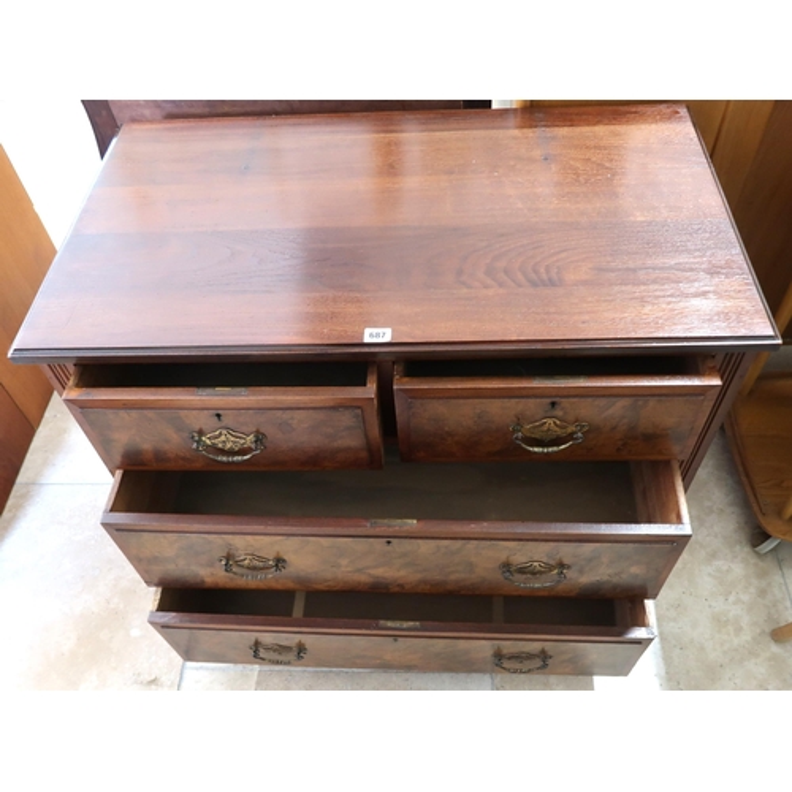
**Question:** Guess how far the ornate brass handle plate at (228, 445) is from the lens.
**Answer:** 161 cm

**Question:** distance from camera to the chest of drawers at (404, 377)?
**Answer:** 154 cm

**Question:** Of pixel (672, 385) and pixel (412, 127), which one is farther from the camera?
**Answer:** Pixel (412, 127)

**Question:** Would you say pixel (493, 238) or pixel (108, 639) is farther from the camera?
**Answer:** Pixel (108, 639)

